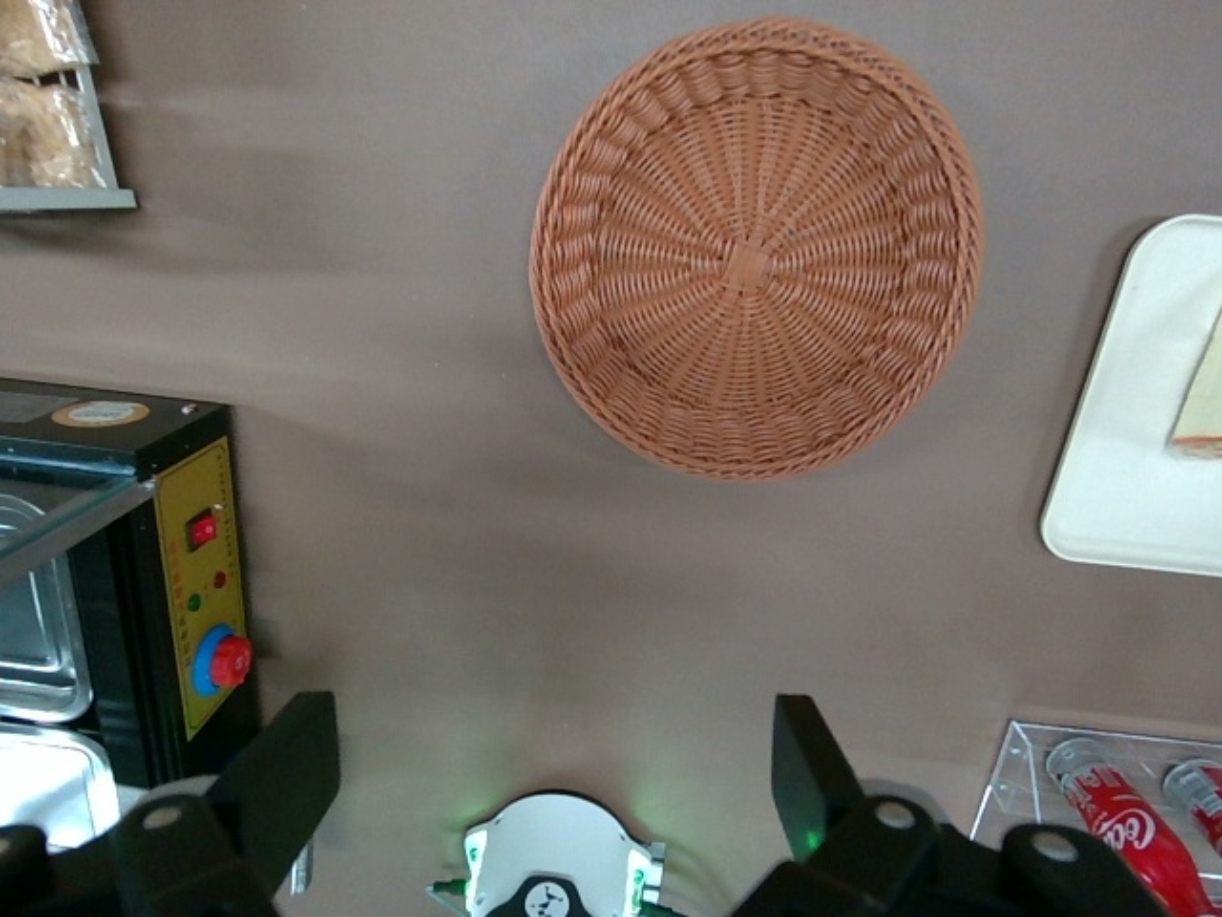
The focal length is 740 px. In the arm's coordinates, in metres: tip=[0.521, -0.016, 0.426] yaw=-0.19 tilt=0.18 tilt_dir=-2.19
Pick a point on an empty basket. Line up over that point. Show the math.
Empty basket: at (755, 243)
Going straight down, the gripper lands at: (638, 356)
Error right in the image: about 0.082 m
Error up in the image: about 0.081 m
Image right, in the arm's axes = (cos(yaw), sin(yaw)) = (cos(-0.19), sin(-0.19)) = (0.982, -0.189)
Image up, in the arm's axes = (-sin(yaw), cos(yaw)) = (0.189, 0.982)
Move = error right * image right + error up * image up = 0.082 * (0.982, -0.189) + 0.081 * (0.189, 0.982) = (0.096, 0.064) m
Target = tip + move = (0.521, -0.016) + (0.096, 0.064) = (0.617, 0.048) m
Distance to move = sqrt(0.096^2 + 0.064^2) = 0.115 m
Lined up already (within 0.02 m)? 0.115 >= 0.02, so no
